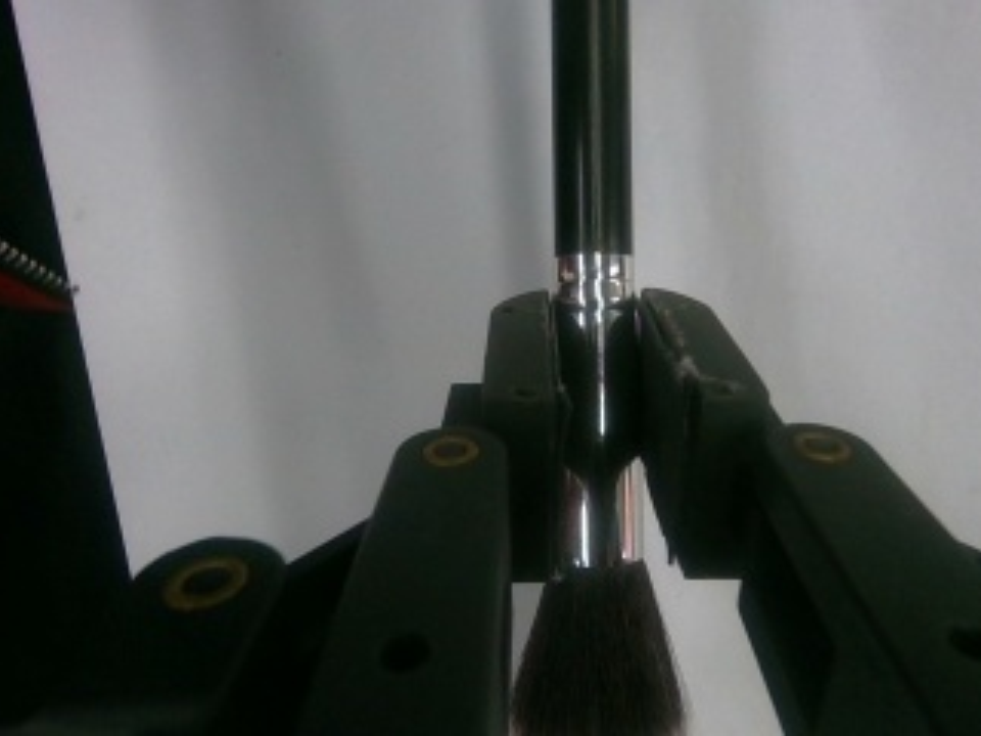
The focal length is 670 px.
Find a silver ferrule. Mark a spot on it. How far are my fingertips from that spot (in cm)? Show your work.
Where the fingertips would meet: at (600, 406), depth: about 11.2 cm
Silver ferrule: at (596, 283), depth: about 8.7 cm
Ahead = object depth - fingertip depth = 8.7 - 11.2 = -2.5 cm
Right of the fingertips: about -0.2 cm
Down from the fingertips: about -1.8 cm
Total distance = sqrt(ahead^2 + right^2 + down^2) = sqrt((-2.5)^2 + (-0.2)^2 + (-1.8)^2) = 3.1 cm
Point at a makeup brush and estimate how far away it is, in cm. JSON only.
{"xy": [596, 685], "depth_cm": 8.6}
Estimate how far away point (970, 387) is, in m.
0.155
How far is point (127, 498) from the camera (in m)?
0.171
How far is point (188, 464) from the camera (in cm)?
17.0
